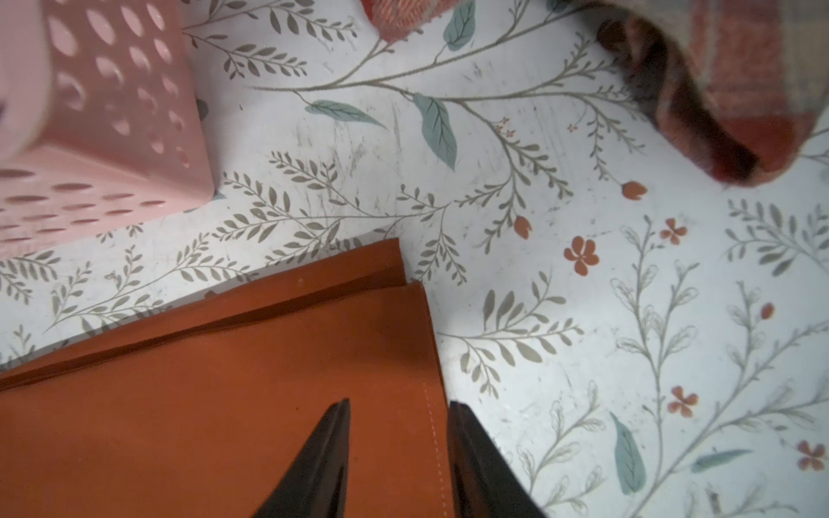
Prompt: If the image were rotated a full 360 degrees, which side would the cloth seen at 224,403 be on, right or left?
A) right B) left
Response: B

Prompt: Looking at this photo's reflection in a mirror, which side of the picture is the plaid skirt seen at 739,67 on, right or left?
A) left B) right
Response: A

